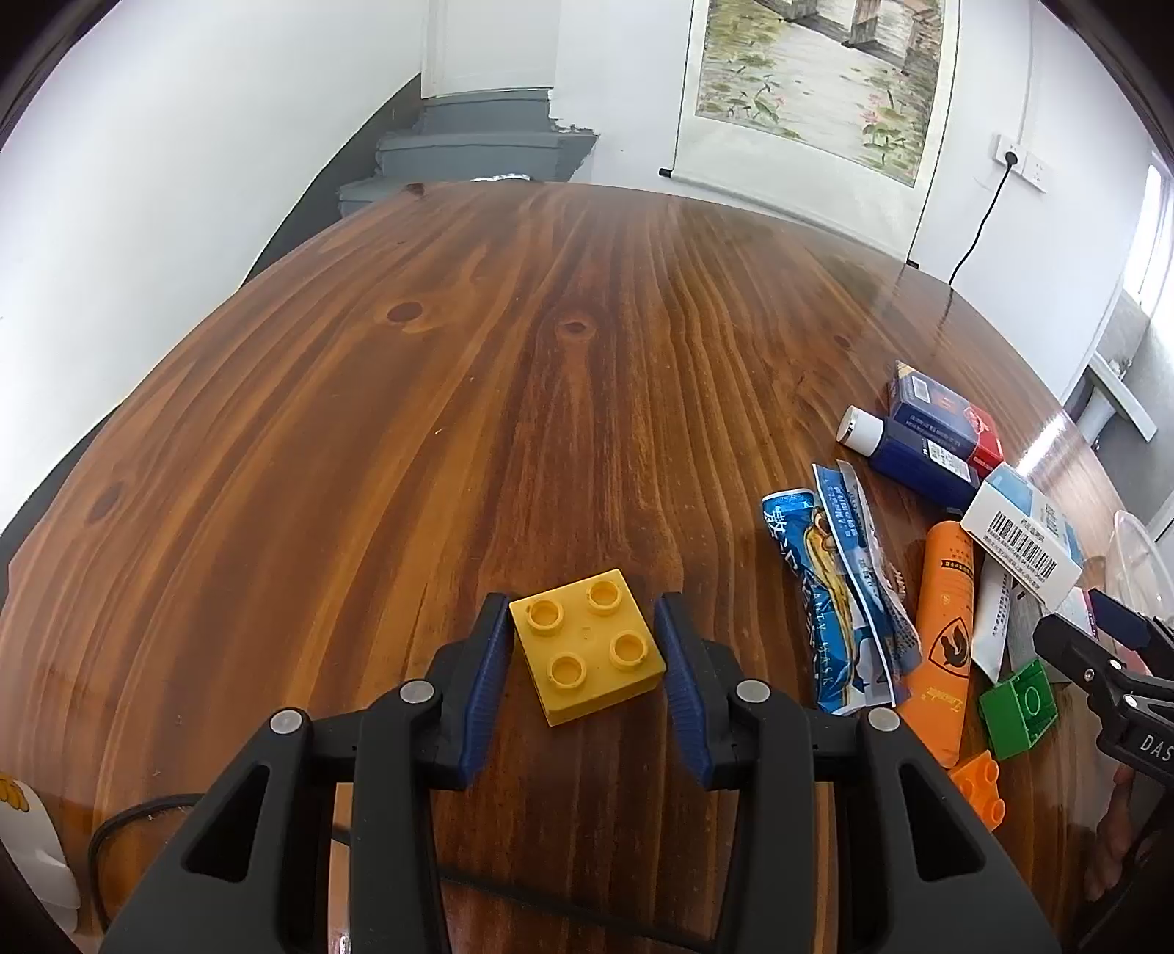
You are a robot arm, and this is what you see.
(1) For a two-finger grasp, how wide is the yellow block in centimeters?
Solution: 2.9
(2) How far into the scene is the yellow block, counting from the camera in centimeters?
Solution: 10.0
